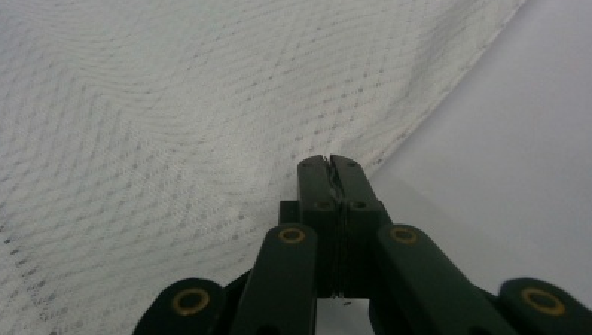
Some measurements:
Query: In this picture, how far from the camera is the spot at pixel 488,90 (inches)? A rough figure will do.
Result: Around 5 in
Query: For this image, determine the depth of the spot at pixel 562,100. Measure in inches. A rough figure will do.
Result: Around 5 in
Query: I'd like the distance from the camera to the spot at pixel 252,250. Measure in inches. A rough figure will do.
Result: Around 4 in
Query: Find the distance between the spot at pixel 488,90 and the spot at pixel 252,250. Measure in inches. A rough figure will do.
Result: Around 4 in
